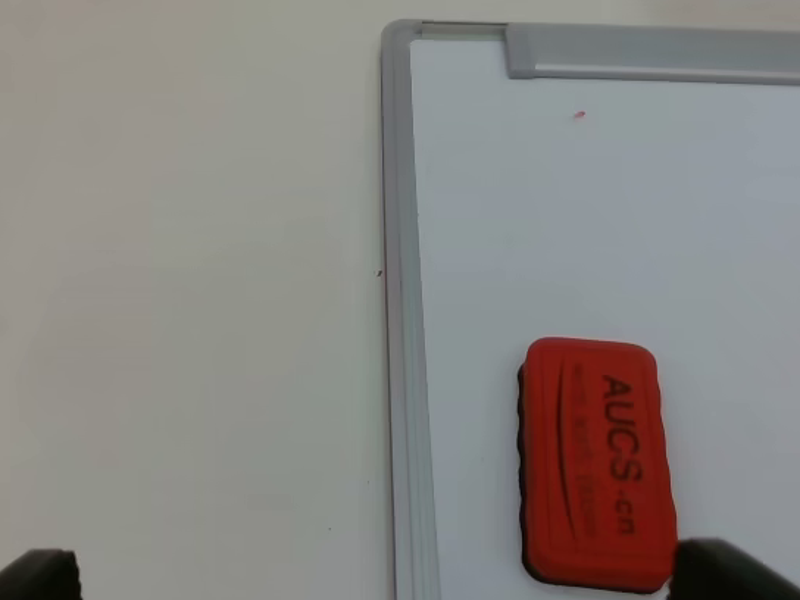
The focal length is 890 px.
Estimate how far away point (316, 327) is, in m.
0.440
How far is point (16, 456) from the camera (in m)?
0.394
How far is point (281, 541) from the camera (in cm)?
37.4
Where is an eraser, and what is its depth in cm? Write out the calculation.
Location: (602, 462)
Edge pixels: (592, 340), (601, 588)
Span in the image = sqrt((601 - 592)**2 + (588 - 340)**2) = 248 px
Actual span ~ 11.0 cm
Distance = focal length * actual span / span in the image = 890 * 11.0 / 248 = 39.5 cm
